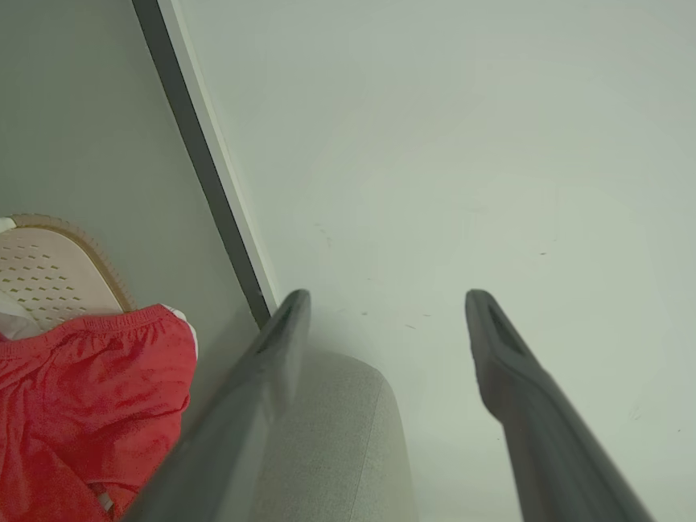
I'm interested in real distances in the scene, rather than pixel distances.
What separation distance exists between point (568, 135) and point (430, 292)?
13.68 inches

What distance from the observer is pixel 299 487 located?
1.707ft

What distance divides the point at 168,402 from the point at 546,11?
661mm

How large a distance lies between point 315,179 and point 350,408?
388 mm

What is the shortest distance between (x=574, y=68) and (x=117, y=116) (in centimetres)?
62.7

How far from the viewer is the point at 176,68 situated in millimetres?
619

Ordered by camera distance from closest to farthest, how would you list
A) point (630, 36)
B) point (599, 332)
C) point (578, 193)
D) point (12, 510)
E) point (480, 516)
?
point (12, 510) < point (630, 36) < point (578, 193) < point (599, 332) < point (480, 516)

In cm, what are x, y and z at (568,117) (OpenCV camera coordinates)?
(31.5, -20.6, 53.5)

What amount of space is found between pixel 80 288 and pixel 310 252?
0.401 metres

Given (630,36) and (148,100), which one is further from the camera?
(148,100)

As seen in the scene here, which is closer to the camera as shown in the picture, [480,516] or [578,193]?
[578,193]

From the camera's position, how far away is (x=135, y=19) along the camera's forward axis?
23.42 inches

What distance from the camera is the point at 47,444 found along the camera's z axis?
1.295 feet

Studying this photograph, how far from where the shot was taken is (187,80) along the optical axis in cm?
62.4

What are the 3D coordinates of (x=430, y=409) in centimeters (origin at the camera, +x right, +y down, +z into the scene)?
(19.9, 35.8, 89.7)

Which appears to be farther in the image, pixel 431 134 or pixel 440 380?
pixel 440 380

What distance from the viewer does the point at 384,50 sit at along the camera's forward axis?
551 millimetres

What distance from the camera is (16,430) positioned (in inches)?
14.86

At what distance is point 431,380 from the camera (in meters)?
0.847

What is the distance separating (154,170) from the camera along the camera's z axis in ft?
2.081

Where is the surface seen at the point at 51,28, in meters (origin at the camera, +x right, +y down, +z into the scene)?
(-0.345, -0.271, 0.482)

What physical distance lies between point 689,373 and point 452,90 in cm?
72.0

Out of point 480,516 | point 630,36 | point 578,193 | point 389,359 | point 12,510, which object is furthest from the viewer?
point 480,516
